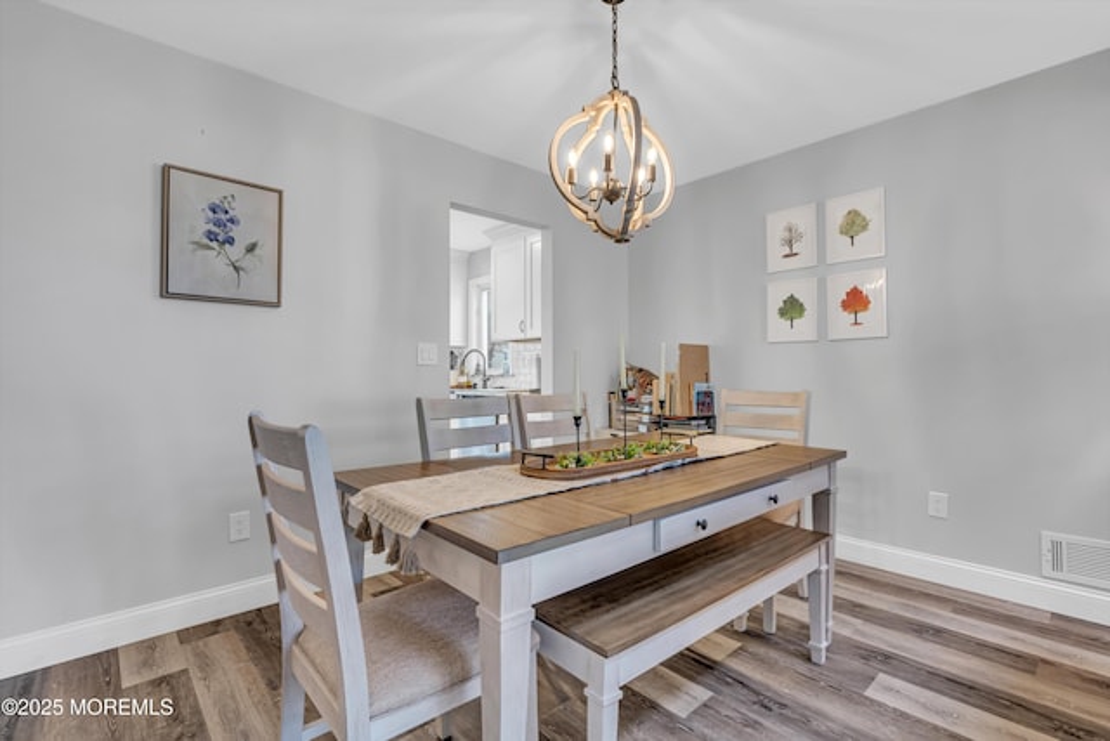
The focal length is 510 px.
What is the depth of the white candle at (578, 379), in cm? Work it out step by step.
Edges: (578, 350), (578, 415)
Real size ~ 19.2 cm
Size in pixels = 415 - 350 = 65 px
Depth = focal length * real size / size in pixels = 510 * 19.2 / 65 = 150.6 cm
